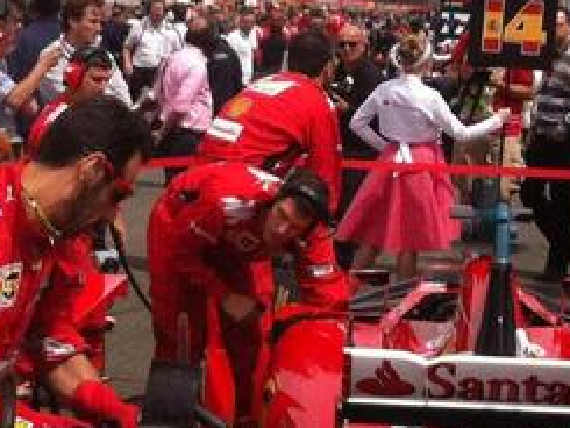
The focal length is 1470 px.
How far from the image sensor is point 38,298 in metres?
3.43

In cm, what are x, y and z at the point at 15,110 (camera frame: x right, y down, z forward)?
(-159, -62, 897)

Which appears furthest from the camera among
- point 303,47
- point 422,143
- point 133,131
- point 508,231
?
point 422,143

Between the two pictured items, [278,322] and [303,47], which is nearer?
[278,322]

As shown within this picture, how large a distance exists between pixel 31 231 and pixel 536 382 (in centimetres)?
111

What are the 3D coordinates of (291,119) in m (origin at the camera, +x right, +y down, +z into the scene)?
(0.03, -0.36, 5.65)

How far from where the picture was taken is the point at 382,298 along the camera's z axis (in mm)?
5868

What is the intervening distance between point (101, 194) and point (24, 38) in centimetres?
726

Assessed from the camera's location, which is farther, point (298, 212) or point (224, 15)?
point (224, 15)

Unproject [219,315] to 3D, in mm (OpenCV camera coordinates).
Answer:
(-238, 377, 5562)

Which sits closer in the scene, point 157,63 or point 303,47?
point 303,47

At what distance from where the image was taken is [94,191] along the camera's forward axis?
3.13 m

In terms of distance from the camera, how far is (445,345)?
15.1 feet

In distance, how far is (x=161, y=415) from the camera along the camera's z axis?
2.96m

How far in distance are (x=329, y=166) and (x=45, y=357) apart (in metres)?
2.53

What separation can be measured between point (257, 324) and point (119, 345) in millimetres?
2996

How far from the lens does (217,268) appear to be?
5473 millimetres

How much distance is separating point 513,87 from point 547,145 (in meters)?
0.53

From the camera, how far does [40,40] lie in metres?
10.1

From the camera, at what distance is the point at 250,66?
66.9 ft

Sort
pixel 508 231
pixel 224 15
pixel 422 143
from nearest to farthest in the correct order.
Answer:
pixel 508 231 → pixel 422 143 → pixel 224 15

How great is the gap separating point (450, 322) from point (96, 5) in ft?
13.6

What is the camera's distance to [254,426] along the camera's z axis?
5.29m
